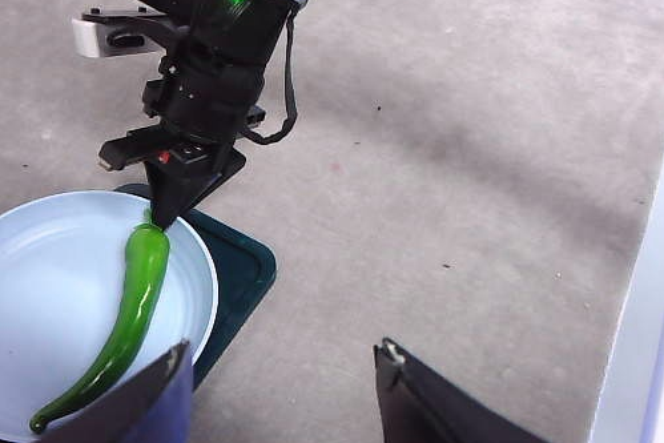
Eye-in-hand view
Would a 59 cm advance of the TCP along its approach vector fall short of the plate at pixel (24,305)? Write 1 for yes and 0 for no.
Answer: 0
How much do the fingers need to go left or right to get in line with the pepper at pixel (125,326)?
Answer: left by 10.8 cm
What is the lateral distance, with direction, from the gripper tips to the plate at pixel (24,305)?
Answer: left by 18.4 cm
If we only count the gripper's forward direction, how far is the pepper at pixel (125,326) from the fingertips?
Answer: 24.7 cm
